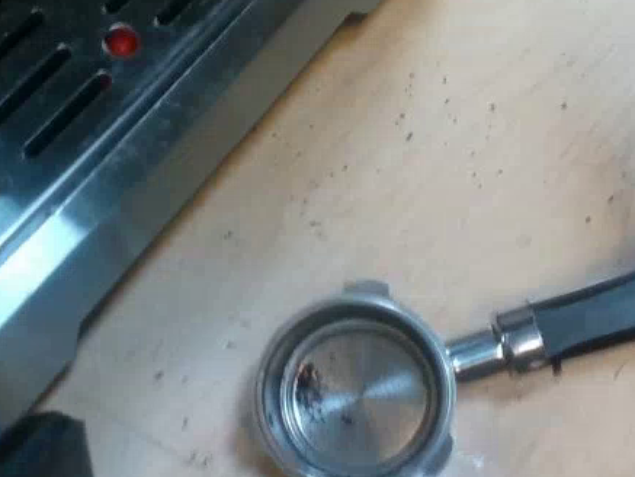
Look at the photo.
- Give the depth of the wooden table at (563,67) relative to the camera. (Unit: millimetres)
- About 353mm.
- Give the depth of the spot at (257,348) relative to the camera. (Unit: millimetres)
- About 294mm.
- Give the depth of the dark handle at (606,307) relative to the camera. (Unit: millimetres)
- About 289mm.
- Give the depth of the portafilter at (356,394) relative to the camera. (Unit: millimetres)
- About 288mm.
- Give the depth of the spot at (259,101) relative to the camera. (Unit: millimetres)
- About 307mm.
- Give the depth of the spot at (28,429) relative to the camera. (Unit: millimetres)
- About 109mm.
